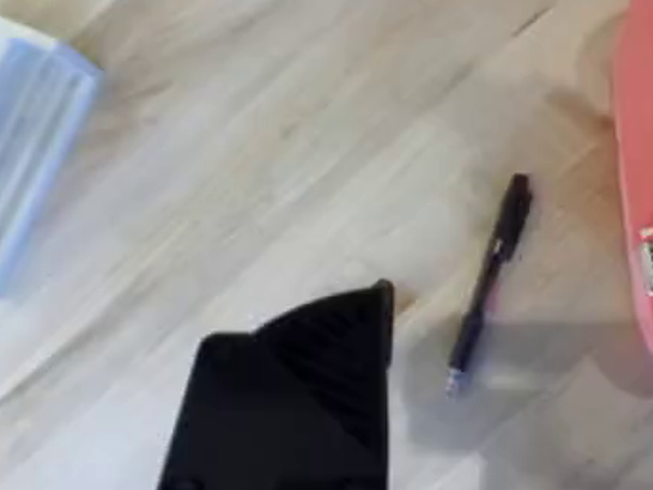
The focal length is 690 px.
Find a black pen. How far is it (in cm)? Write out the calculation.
Position in the image: (490, 283)
Endpoints: (453, 393), (526, 175)
Apparent span = sqrt((526 - 453)**2 + (393 - 175)**2) = 230 px
Physical span ~ 14.2 cm
Depth = focal length * physical span / apparent span = 690 * 14.2 / 230 = 42.6 cm
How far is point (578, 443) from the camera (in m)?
0.404
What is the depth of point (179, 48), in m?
0.502
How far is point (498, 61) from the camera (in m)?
0.458
